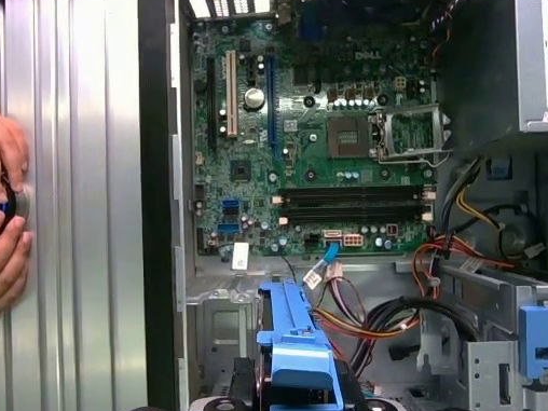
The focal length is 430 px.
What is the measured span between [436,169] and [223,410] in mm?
392

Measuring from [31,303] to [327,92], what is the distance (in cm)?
39.1

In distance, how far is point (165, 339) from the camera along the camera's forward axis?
0.280 metres

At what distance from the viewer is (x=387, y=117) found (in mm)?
434

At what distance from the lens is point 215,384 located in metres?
0.443

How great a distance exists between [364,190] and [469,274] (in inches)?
5.11

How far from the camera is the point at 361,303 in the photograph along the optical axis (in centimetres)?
44.1

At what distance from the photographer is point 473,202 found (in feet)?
1.452

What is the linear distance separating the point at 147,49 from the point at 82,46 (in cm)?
22.8

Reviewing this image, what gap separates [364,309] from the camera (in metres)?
0.424

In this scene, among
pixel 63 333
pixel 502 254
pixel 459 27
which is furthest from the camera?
pixel 63 333

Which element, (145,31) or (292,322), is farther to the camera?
(145,31)

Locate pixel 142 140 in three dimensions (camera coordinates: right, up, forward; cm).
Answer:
(-8.7, 4.3, 28.3)

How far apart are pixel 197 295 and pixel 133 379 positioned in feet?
0.652

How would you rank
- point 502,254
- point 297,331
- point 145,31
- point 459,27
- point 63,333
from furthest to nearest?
1. point 63,333
2. point 502,254
3. point 459,27
4. point 145,31
5. point 297,331

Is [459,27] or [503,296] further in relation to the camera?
[459,27]

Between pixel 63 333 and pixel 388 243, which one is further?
pixel 63 333

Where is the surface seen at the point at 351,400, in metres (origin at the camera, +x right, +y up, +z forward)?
(0.022, -0.056, 0.121)

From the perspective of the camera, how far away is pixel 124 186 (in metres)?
0.460

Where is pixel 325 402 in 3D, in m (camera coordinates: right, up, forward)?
(0.015, -0.058, 0.124)

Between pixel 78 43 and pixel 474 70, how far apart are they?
0.401 meters

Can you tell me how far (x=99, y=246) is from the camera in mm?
459

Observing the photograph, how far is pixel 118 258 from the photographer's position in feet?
1.504
